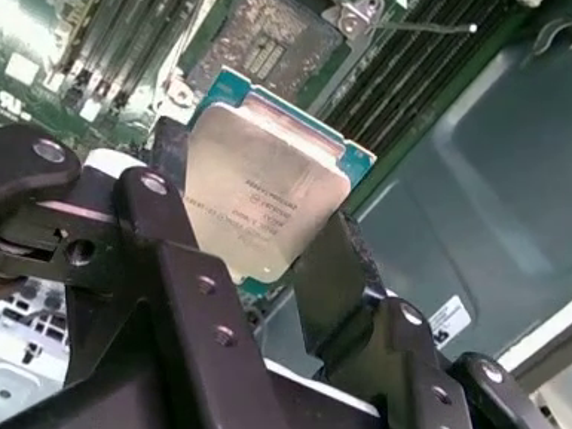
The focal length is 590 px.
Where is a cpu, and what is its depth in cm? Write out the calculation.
Position in the image: (268, 166)
Edge pixels: (186, 143), (320, 226)
Span in pixels = √((320 − 186)² + (226 − 143)²) = 158 px
Actual span ≈ 4.1 cm
Depth = focal length × actual span / span in pixels = 590 × 4.1 / 158 = 15.3 cm
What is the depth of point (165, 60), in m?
0.280
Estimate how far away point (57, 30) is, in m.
0.275
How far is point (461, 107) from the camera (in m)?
0.286
